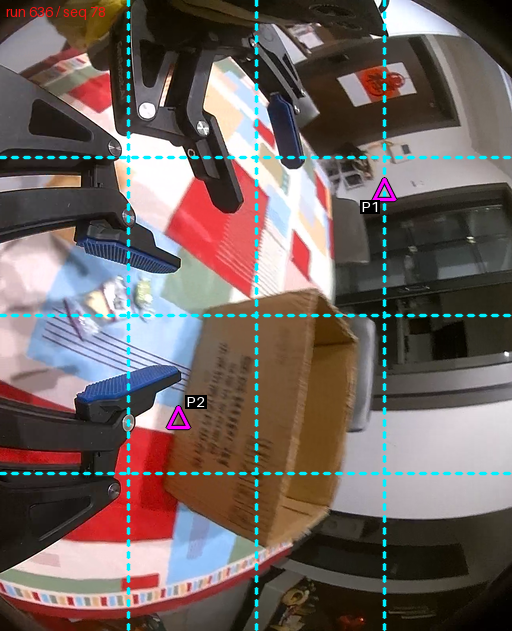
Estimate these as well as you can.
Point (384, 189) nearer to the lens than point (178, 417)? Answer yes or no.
No

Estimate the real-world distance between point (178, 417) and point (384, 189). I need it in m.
I'd say 2.223 metres.

